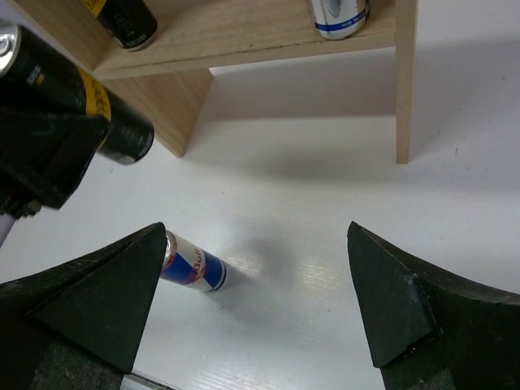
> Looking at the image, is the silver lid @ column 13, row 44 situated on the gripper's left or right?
left
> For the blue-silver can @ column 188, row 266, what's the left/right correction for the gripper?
8.8 cm to the left
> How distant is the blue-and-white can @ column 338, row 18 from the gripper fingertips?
around 20.8 cm
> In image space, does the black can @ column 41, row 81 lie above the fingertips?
yes
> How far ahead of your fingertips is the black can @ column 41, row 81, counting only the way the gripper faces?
around 11.1 cm
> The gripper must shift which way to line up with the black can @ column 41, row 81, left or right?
left
